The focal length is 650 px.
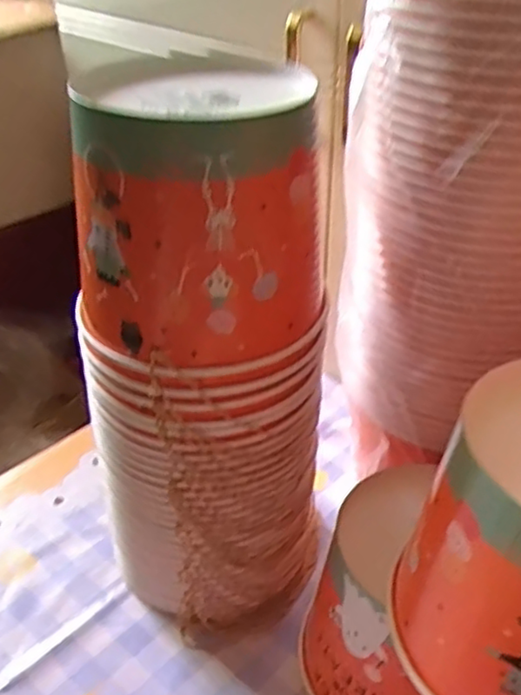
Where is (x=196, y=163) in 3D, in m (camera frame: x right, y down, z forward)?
(-0.030, -0.086, 0.311)

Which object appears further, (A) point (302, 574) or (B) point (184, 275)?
(A) point (302, 574)

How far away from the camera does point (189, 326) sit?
0.356 meters

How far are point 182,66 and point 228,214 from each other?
0.198 meters

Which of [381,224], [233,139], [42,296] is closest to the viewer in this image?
[233,139]

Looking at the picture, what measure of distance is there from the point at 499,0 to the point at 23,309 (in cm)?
85.9

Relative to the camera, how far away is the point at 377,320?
45.5cm

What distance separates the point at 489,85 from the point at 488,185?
0.049 m

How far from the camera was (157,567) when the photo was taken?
0.469 meters

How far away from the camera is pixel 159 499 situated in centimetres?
42.1

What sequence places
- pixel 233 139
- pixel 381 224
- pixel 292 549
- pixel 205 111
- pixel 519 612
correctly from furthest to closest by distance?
pixel 292 549 > pixel 381 224 > pixel 205 111 > pixel 233 139 > pixel 519 612

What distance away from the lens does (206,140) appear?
0.309 meters

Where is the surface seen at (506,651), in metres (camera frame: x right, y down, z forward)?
(0.106, 0.130, 0.273)

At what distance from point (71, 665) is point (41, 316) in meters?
0.700

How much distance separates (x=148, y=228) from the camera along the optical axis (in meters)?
0.332

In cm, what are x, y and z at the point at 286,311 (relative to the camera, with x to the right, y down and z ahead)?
(1.5, -2.0, 37.6)

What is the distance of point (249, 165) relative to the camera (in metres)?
0.324

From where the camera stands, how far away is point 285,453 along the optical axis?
0.429m

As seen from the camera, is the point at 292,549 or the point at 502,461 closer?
the point at 502,461

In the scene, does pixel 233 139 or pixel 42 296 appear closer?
pixel 233 139

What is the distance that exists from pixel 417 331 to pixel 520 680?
0.222 meters

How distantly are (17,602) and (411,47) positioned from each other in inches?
18.66

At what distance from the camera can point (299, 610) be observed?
507mm
